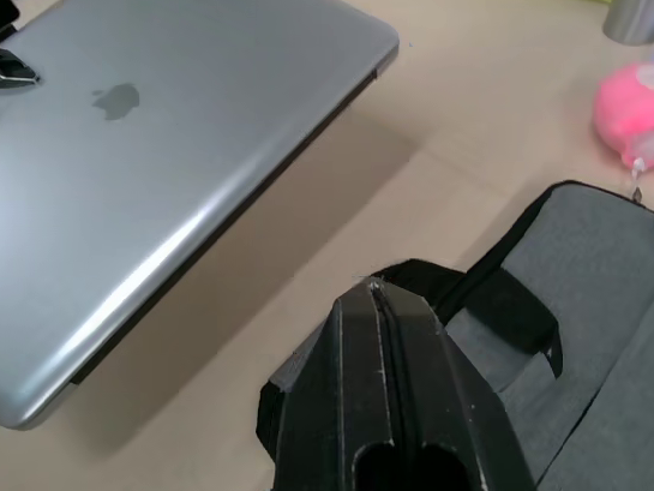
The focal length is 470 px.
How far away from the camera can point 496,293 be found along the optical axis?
27.2 cm

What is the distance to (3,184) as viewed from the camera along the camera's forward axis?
25.9 cm

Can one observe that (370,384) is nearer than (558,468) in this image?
Yes

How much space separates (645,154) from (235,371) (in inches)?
13.23

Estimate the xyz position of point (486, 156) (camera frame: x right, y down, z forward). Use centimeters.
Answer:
(12.7, -7.1, 37.7)

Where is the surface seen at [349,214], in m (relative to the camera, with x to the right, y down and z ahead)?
(0.017, -0.023, 0.356)

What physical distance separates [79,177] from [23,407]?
0.120 m

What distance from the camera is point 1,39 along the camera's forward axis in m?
0.342

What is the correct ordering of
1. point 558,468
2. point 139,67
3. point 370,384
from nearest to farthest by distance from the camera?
point 370,384 < point 558,468 < point 139,67

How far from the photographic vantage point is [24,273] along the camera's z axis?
231mm

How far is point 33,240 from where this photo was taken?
240mm

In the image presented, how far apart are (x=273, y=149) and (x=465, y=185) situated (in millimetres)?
168

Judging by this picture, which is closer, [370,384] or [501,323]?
[370,384]

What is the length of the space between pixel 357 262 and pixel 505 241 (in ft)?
0.325

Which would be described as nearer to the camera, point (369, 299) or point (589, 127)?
point (369, 299)

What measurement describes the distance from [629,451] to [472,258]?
5.55 inches

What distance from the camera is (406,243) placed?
0.333 m

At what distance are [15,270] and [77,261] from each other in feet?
0.106

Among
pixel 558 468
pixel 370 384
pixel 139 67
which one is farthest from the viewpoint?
pixel 139 67

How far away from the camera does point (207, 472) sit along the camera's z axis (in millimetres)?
251

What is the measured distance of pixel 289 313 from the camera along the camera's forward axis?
1.014 feet

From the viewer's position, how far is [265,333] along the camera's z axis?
301 millimetres

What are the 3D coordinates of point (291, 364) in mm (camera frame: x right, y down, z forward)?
(-22, 73, 285)
